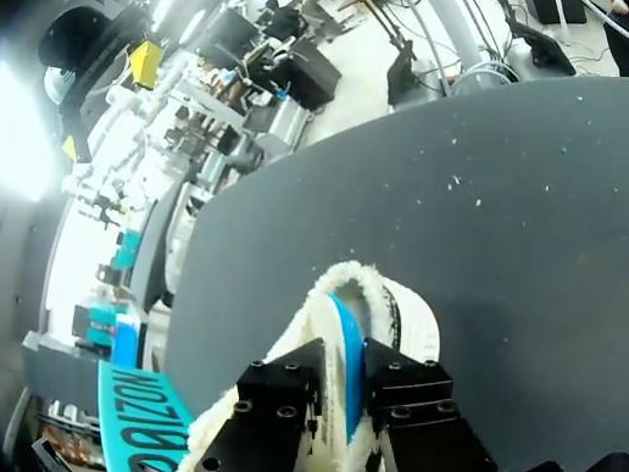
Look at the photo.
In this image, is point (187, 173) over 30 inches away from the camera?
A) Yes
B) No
A
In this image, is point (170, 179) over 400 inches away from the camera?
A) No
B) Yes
A
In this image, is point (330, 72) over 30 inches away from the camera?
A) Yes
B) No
A
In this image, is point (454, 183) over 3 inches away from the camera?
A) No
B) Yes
B
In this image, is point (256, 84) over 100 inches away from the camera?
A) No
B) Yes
A
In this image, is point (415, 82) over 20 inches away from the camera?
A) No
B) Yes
B
